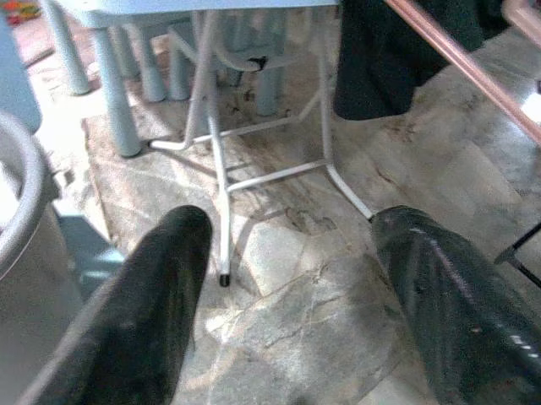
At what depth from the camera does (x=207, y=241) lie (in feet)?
0.32

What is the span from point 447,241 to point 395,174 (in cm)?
121.3

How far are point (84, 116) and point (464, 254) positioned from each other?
136.4 cm

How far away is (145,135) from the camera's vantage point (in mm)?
1180

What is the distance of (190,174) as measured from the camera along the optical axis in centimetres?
108.1

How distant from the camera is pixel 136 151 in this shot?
43.14 inches

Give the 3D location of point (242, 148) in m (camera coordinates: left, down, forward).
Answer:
(0.101, -0.190, 1.181)

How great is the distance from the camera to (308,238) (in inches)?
38.60

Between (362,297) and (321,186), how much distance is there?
38.4cm

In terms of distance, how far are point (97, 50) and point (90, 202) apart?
0.41 m

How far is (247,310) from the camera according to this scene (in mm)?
832

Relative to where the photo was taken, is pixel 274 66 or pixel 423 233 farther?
pixel 274 66

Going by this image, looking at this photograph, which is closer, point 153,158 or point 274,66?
point 274,66

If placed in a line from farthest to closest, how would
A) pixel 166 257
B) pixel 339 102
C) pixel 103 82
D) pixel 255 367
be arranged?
1. pixel 103 82
2. pixel 255 367
3. pixel 339 102
4. pixel 166 257

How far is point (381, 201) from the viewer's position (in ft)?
3.65

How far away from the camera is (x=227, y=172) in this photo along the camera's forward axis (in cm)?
110.8

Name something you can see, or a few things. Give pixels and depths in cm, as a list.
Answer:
- table legs [219,160]: 83.9 cm

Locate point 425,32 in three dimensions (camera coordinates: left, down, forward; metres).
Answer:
(-0.125, -0.138, 0.272)
